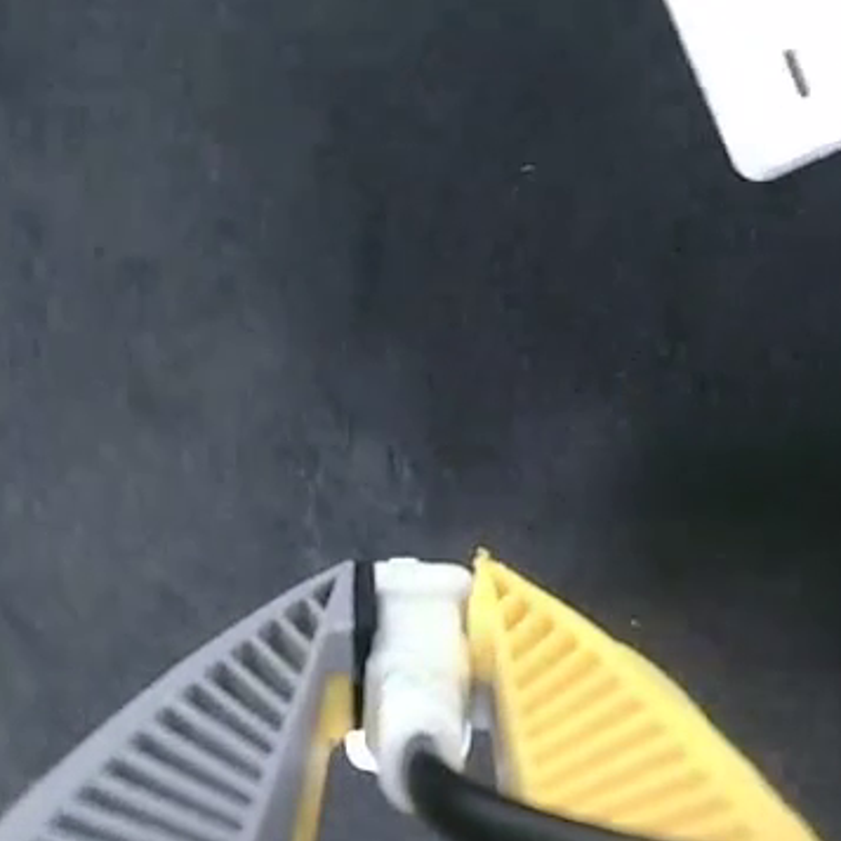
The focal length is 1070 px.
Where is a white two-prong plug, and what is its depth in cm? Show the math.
Location: (411, 670)
Endpoints: (363, 678), (470, 693)
Span in pixels = √((470 − 363)² + (693 − 678)²) = 108 px
Real span ≈ 1.2 cm
Distance from the camera = focal length × real span ÷ span in pixels = 1070 × 1.2 ÷ 108 = 11.9 cm
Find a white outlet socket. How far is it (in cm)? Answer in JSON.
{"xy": [806, 10], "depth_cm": 13.0}
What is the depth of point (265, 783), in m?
0.092
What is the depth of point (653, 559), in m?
0.160
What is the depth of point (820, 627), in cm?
15.6
